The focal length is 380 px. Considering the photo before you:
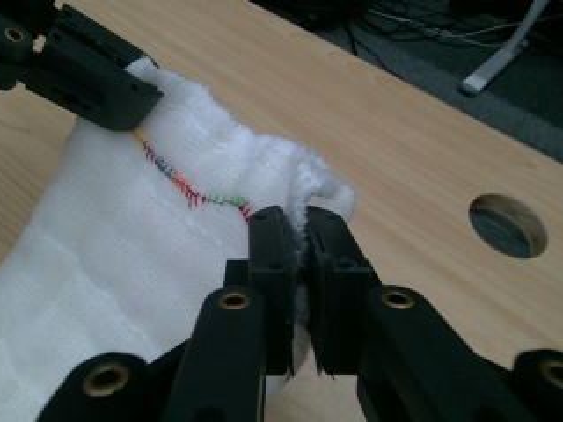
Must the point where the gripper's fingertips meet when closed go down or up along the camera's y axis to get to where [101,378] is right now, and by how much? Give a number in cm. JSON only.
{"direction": "down", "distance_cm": 1.8}

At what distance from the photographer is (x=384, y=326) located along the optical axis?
6.3 cm

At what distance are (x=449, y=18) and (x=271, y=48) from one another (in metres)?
1.78

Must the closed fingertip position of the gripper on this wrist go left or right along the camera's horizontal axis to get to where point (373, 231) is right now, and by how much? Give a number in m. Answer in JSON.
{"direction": "right", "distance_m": 0.053}

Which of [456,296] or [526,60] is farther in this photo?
[526,60]

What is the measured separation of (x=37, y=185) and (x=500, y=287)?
0.28m

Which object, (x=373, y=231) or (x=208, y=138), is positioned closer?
(x=208, y=138)

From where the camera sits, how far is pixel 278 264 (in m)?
0.08

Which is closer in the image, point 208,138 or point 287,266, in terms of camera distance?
point 287,266

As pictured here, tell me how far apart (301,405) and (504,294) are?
0.13 m

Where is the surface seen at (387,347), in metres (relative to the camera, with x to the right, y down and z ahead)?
(0.017, 0.022, 0.062)

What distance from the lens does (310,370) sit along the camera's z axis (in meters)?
0.18

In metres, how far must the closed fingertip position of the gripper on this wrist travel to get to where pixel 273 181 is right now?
0.02

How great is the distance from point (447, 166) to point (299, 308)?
224 millimetres

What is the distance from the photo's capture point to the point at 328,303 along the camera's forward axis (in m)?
0.07

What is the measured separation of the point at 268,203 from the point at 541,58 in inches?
78.96

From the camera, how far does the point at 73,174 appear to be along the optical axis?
14.7 cm

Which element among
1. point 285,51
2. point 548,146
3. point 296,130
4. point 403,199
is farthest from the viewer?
point 548,146

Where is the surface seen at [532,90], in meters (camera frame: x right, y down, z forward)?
(0.968, -0.467, 1.521)

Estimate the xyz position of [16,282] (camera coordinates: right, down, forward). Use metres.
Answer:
(-0.114, 0.031, 0.158)

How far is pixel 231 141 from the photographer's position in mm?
135

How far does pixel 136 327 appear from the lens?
0.13 meters

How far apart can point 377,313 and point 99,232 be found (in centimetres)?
11.4

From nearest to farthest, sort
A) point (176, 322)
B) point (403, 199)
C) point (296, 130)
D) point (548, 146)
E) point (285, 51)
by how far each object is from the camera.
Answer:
point (176, 322) < point (403, 199) < point (296, 130) < point (285, 51) < point (548, 146)

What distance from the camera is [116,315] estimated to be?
13.7cm

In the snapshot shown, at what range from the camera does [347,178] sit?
0.26 m

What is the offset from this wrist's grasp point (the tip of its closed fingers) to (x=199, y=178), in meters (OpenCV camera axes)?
(-0.030, -0.017, 0.013)
